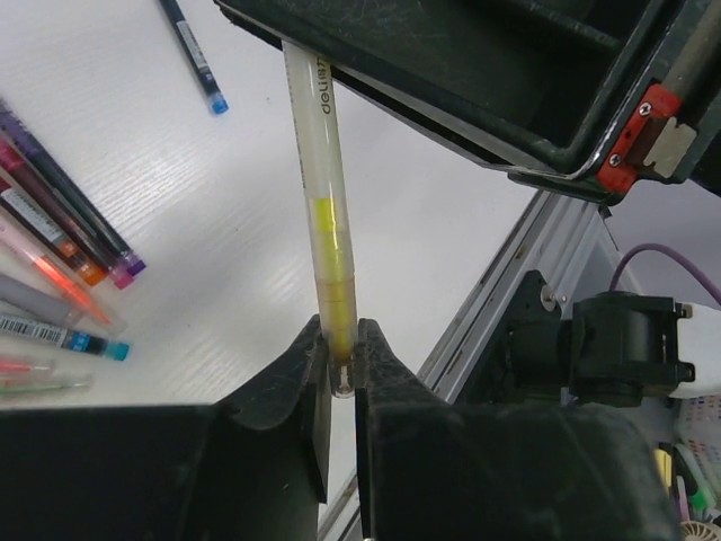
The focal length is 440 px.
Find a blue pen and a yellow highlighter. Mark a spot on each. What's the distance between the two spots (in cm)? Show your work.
Blue pen: pixel (216, 98), depth ≈ 28.1 cm
Yellow highlighter: pixel (309, 72), depth ≈ 9.1 cm
Gap in the image plane ≈ 11.0 cm
Depth gap = 28.1 - 9.1 = 19.0 cm
Straight-line distance = √(gap in the image plane² + depth gap²) = √(11.0² + 19.0²) = 22.0 cm
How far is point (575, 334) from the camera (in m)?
0.358
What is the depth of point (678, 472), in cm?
61.6
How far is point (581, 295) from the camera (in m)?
0.549
